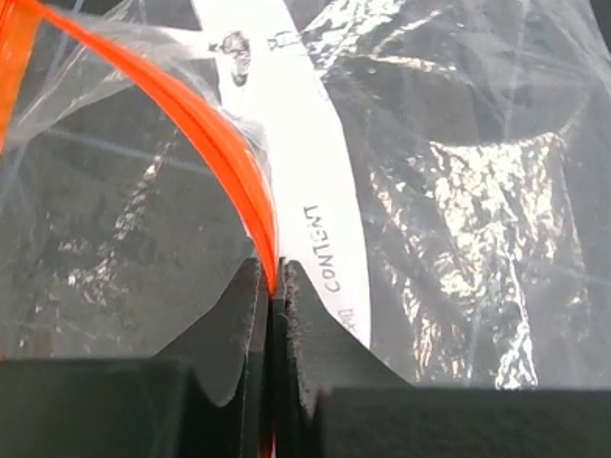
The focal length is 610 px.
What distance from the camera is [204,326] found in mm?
100

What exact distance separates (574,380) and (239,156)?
21.0 centimetres

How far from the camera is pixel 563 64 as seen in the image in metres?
0.310

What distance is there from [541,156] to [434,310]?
9.5 cm

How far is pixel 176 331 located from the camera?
0.826ft

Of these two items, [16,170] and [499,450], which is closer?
[499,450]

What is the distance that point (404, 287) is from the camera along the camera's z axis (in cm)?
26.8

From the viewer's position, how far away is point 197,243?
0.855 ft

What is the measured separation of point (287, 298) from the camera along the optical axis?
0.118m

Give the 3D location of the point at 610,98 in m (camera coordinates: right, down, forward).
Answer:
(0.155, -0.066, 0.312)

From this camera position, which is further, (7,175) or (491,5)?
(491,5)

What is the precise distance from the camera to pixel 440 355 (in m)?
0.265

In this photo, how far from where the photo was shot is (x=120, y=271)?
253 mm

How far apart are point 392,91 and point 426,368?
12.7 centimetres

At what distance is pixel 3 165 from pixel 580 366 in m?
0.267

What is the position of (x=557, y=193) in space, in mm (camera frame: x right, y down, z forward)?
(119, -17, 293)

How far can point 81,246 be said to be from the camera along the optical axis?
25.2 cm

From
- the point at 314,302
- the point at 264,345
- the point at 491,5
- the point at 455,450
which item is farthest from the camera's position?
the point at 491,5

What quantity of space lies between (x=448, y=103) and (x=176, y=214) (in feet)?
0.452

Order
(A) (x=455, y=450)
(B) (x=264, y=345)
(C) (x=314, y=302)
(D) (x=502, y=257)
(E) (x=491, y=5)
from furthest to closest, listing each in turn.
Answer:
(E) (x=491, y=5)
(D) (x=502, y=257)
(C) (x=314, y=302)
(B) (x=264, y=345)
(A) (x=455, y=450)

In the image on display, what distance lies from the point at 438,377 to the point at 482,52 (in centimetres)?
15.8

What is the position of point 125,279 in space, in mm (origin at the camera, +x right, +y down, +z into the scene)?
(-75, 21, 252)

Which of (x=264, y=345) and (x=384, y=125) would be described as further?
(x=384, y=125)
